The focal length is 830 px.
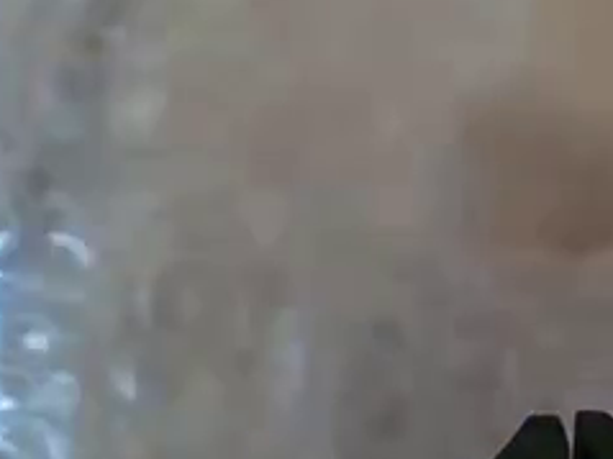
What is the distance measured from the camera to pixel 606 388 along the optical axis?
119 millimetres

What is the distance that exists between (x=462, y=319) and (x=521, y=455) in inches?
1.34

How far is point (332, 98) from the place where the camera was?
117 millimetres

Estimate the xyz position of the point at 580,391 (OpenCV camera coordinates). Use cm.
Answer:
(4.1, 2.4, 11.9)

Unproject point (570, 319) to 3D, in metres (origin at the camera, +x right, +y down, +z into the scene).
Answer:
(0.039, 0.013, 0.119)

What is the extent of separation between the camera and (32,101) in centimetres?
11.6

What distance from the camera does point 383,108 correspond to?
11.8 cm

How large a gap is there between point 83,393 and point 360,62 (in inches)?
2.25

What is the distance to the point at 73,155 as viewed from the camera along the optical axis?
11.6 centimetres

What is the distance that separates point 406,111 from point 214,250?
32 mm

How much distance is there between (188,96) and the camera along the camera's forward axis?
0.117m

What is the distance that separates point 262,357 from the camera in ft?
0.384

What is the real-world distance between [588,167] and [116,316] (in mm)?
69

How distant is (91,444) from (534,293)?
2.52 inches

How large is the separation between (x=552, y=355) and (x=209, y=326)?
0.049 m

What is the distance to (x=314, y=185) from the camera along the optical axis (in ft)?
0.385

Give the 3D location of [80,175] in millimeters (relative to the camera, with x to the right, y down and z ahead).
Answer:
(-28, -6, 116)

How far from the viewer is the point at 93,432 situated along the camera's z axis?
0.116 meters
